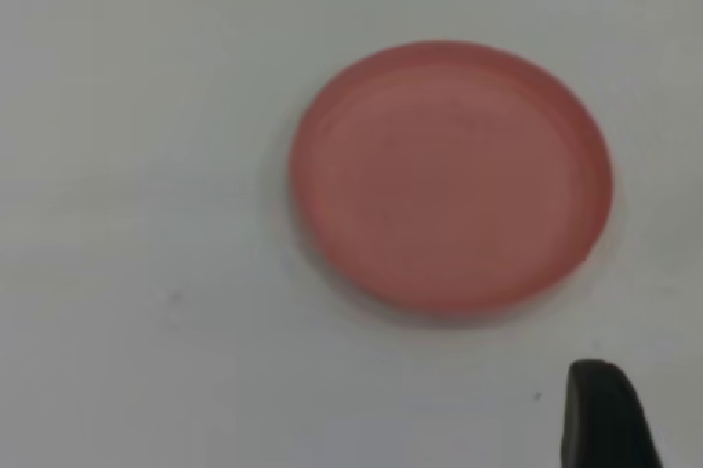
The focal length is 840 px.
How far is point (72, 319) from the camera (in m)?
0.476
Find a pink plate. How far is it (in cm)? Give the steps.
Position in the image: (450, 176)
Opposite edges: (290, 179), (612, 179)
Span in pixels = 612 - 290 = 322 px
Real span ~ 19.9 cm
Distance from the camera = focal length * real span / span in pixels = 840 * 19.9 / 322 = 51.9 cm
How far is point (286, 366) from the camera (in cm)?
47.0
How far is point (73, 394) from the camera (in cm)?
45.6
